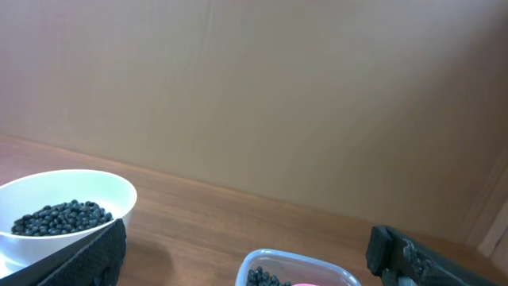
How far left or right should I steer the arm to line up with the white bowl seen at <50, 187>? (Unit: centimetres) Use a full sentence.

For the fingers to line up with the white bowl seen at <50, 187>, the hand should shift 30.5 cm left.

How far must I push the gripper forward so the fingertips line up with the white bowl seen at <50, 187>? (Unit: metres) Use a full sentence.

Looking down the gripper's axis, the fingertips are behind the white bowl seen at <50, 187> by 0.247 m.

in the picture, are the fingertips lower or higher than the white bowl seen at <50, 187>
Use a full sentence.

In the picture, the fingertips appear lower than the white bowl seen at <50, 187>.

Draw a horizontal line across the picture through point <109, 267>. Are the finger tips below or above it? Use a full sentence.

The finger tips appear above point <109, 267> in the picture.

